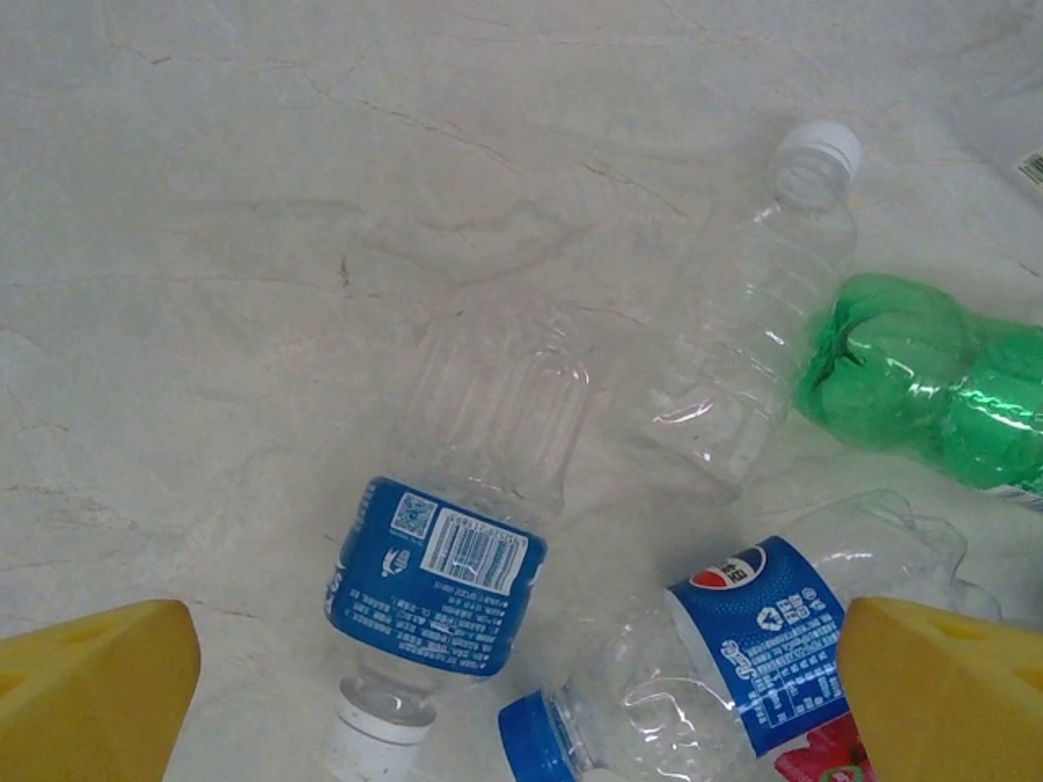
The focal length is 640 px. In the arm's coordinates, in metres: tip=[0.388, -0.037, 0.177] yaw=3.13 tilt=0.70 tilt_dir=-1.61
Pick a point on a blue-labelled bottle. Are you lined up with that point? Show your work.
Blue-labelled bottle: pixel (440, 562)
Where the gripper would land if lowered vertically: (507, 592)
Error right in the image ≈ -0.019 m
Error up in the image ≈ 0.009 m
Image right, in the arm's axes = (cos(yaw), sin(yaw)) = (cos(3.13), sin(3.13)) = (-1.000, 0.012)
Image up, in the arm's axes = (-sin(yaw), cos(yaw)) = (-0.012, -1.000)
Move = error right · image right + error up · image up = -0.019 · (-1.000, 0.012) + 0.009 · (-0.012, -1.000) = (0.019, -0.009) m
Target = tip + move = (0.388, -0.037) + (0.019, -0.009) = (0.407, -0.046) m
Length of the move = √(0.019² + (-0.009)²) = 0.021 m
Lined up (within 0.02 m)? 0.021 ≥ 0.02, so no
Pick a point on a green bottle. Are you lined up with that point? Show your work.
Green bottle: pixel (929, 383)
Where the gripper would land if lowered vertically: (507, 592)
Error right in the image ≈ 0.137 m
Error up in the image ≈ 0.064 m
Image right, in the arm's axes = (cos(yaw), sin(yaw)) = (cos(3.13), sin(3.13)) = (-1.000, 0.012)
Image up, in the arm's axes = (-sin(yaw), cos(yaw)) = (-0.012, -1.000)
Move = error right · image right + error up · image up = 0.137 · (-1.000, 0.012) + 0.064 · (-0.012, -1.000) = (-0.138, -0.062) m
Target = tip + move = (0.388, -0.037) + (-0.138, -0.062) = (0.250, -0.099) m
Length of the move = √((-0.138)² + (-0.062)²) = 0.151 m
Lined up (within 0.02 m)? 0.151 ≥ 0.02, so no
